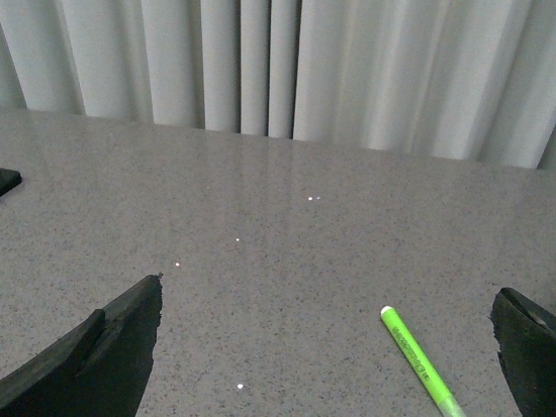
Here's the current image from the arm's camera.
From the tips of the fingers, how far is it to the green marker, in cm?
~26.5 cm

